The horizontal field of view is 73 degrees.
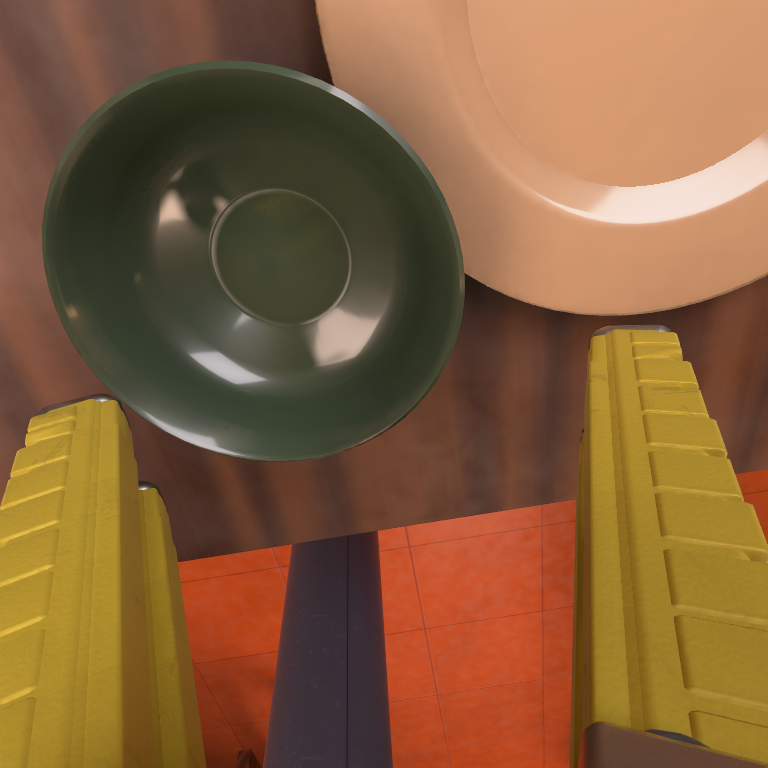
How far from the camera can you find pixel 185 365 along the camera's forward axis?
229 millimetres

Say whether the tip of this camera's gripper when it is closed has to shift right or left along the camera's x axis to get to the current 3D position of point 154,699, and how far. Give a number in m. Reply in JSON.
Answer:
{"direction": "left", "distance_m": 0.036}

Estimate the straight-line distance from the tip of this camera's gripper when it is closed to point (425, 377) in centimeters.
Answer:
6.2

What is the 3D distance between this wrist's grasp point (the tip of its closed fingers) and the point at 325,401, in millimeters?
92

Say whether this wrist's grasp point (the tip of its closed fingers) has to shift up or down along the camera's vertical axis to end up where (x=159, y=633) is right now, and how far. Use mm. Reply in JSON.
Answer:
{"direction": "down", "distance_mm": 39}

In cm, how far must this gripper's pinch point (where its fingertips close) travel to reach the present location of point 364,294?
9.7

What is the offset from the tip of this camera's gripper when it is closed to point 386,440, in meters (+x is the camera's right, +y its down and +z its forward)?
(0.007, 0.019, 0.139)

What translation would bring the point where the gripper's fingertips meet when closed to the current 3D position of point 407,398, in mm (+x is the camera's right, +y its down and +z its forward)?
(15, -6, 61)

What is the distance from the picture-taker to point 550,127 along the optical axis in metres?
0.21

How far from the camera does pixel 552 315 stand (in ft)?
0.83

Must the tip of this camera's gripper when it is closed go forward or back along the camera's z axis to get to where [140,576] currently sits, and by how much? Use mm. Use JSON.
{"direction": "back", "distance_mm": 53}

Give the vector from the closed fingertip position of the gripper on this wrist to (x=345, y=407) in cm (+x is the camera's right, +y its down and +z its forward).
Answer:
(-1.1, -0.1, 8.3)

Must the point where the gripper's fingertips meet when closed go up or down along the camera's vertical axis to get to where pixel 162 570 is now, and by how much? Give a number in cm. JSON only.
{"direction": "down", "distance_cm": 3.2}

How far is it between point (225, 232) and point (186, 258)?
0.02 metres

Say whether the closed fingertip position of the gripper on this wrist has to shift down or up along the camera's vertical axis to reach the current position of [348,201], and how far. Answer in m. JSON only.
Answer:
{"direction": "up", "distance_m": 0.086}

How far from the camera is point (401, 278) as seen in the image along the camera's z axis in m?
0.22

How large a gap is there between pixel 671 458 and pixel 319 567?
73.5 cm

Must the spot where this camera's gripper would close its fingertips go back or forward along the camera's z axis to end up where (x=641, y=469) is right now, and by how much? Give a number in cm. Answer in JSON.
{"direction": "back", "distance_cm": 6.1}

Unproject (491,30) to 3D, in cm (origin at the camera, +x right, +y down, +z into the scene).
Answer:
(4.0, -13.1, 19.1)

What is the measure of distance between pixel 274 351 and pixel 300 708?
52.2 centimetres
